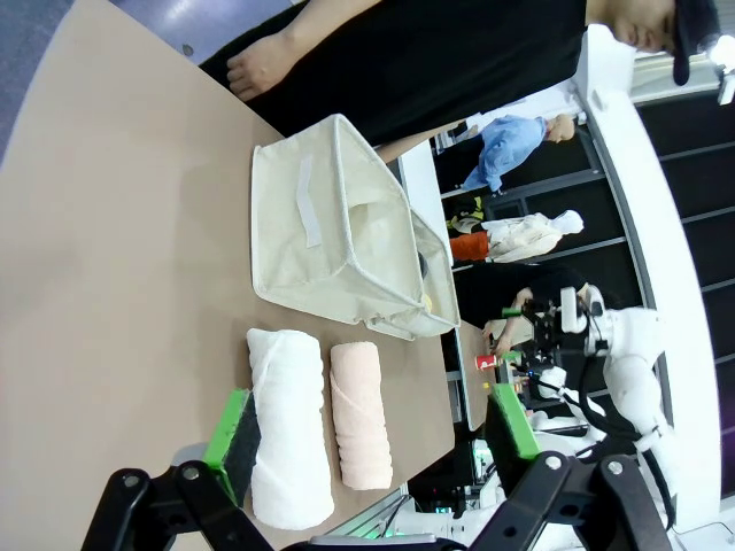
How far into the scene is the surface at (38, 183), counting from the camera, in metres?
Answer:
approx. 0.246 metres
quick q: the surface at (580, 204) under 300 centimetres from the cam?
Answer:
no
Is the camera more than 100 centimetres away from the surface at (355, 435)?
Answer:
no
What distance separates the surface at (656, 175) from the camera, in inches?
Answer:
approx. 133.4 inches
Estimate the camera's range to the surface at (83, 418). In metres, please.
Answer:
approx. 0.249 metres
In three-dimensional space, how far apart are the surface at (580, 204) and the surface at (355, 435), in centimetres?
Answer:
approx. 412.8 centimetres
